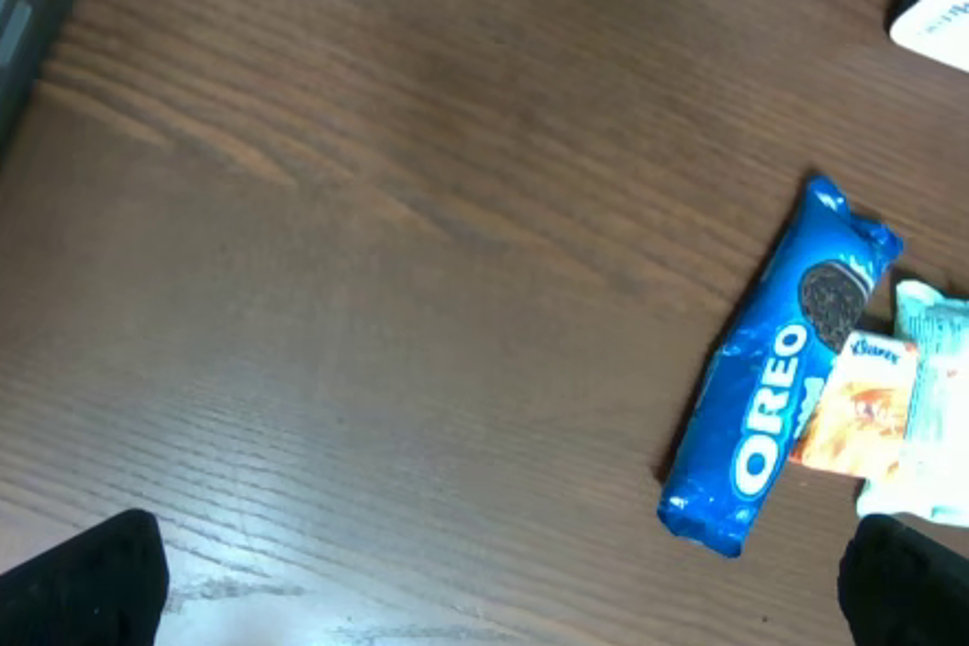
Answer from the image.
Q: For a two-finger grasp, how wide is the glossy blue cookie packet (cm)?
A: A gripper closing on the glossy blue cookie packet needs an opening of about 5.1 cm.
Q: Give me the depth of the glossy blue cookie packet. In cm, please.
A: The glossy blue cookie packet lies at roughly 35.7 cm from the camera.
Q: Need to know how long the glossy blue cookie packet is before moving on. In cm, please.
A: Taking its longest dimension, the glossy blue cookie packet measures about 18.6 cm.
